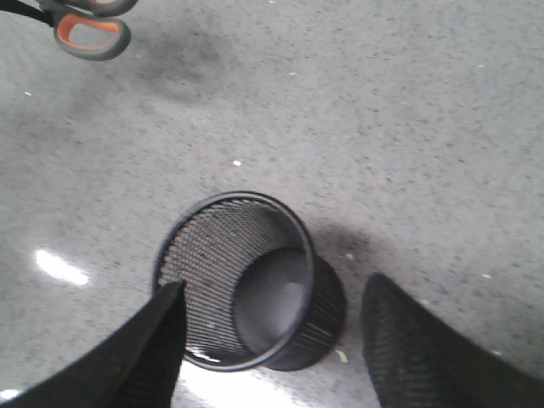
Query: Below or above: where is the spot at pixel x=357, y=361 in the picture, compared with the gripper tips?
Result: In the picture, the spot at pixel x=357, y=361 is below the gripper tips.
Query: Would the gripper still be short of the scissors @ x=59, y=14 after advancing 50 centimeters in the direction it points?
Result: No.
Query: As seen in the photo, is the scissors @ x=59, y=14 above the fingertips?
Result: Yes.
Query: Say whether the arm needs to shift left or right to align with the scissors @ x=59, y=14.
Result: The scissors @ x=59, y=14? left.
